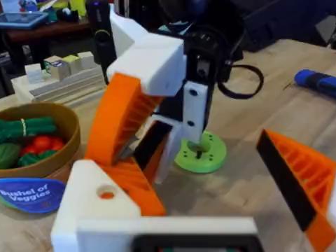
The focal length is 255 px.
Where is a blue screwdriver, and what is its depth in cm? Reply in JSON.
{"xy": [329, 86], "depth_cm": 54.1}
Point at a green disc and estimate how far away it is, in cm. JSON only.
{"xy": [200, 150], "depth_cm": 40.8}
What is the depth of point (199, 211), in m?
0.34
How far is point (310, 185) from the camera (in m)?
0.12
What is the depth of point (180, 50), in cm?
16.8
